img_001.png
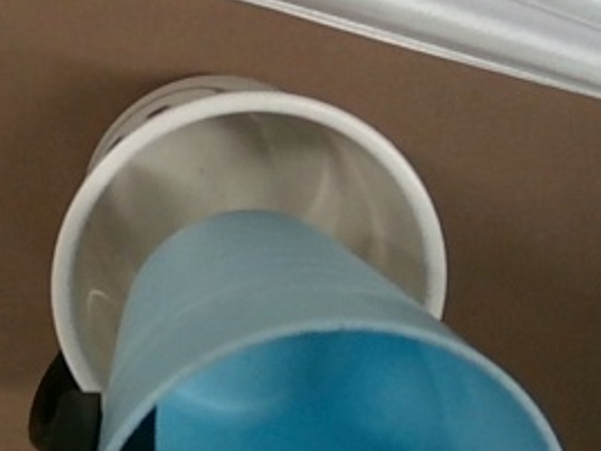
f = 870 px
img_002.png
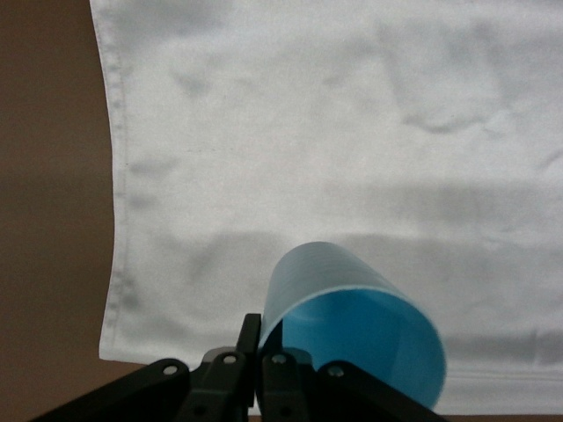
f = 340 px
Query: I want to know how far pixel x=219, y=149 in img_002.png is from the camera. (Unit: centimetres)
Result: about 26.5 cm
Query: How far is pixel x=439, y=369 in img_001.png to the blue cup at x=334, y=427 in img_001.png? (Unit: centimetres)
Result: about 3.5 cm
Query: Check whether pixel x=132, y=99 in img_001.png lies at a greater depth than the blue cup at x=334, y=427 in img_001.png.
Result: yep
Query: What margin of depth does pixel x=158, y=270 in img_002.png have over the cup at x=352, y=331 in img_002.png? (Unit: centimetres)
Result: about 7.9 cm
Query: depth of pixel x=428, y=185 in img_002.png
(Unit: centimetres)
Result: about 26.5 cm
